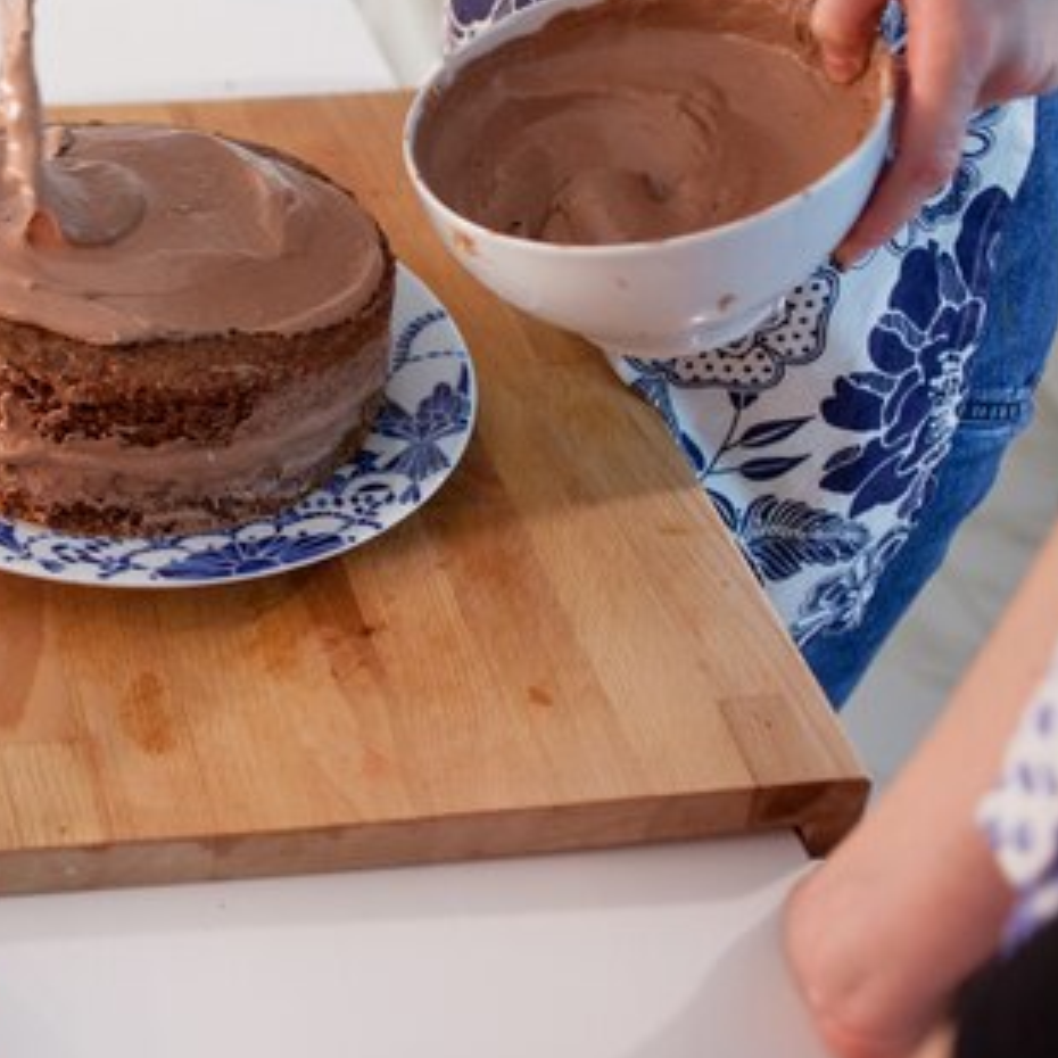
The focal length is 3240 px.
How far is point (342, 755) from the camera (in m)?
1.118
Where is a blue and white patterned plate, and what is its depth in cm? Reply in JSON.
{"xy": [52, 554], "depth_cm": 118.0}
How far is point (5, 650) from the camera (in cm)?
115.8
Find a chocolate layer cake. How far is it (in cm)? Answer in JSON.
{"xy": [107, 397], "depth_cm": 117.2}
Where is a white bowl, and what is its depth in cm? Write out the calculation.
Position in the image: (663, 267)
Opposite edges: (411, 182), (824, 257)
Size in the image = sqrt((824 - 411)**2 + (257 - 182)**2) = 420 px
True size ~ 14.1 cm
Distance = focal length * true size / size in the image = 3240 * 14.1 / 420 = 108.8 cm
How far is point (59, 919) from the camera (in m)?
1.082
